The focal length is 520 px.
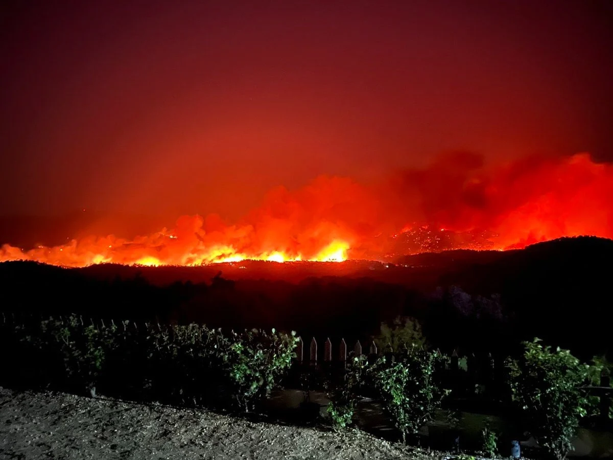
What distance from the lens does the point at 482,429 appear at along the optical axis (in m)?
8.55

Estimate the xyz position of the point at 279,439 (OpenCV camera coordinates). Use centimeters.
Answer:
(-38, 295, 735)

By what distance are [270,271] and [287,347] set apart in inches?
1250

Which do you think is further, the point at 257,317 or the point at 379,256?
the point at 379,256

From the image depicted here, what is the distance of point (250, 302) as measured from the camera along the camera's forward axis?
2567cm

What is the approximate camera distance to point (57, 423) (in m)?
7.67

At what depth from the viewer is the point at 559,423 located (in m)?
7.09

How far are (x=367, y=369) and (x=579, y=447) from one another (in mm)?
3398

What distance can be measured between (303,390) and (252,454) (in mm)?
2725

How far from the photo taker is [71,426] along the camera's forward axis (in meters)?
7.56

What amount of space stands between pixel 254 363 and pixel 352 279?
2675 centimetres

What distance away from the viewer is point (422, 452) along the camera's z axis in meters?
7.50

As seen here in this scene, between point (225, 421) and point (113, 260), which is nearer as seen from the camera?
point (225, 421)

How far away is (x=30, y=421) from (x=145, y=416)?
5.42ft

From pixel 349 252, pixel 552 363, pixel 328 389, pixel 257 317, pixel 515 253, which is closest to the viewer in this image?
pixel 552 363

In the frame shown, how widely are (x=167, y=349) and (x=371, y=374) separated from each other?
4.03m

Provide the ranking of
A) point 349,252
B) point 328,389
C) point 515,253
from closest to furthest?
point 328,389 → point 515,253 → point 349,252

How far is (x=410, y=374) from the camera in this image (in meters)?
7.83

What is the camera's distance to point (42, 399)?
28.4ft

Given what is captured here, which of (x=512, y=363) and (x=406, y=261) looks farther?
(x=406, y=261)

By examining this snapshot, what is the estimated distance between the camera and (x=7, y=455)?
664 cm

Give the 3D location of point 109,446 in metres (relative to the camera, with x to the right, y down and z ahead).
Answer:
(-2.60, 2.86, 6.91)

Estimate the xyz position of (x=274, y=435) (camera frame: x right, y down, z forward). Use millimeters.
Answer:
(-464, 2944, 7484)
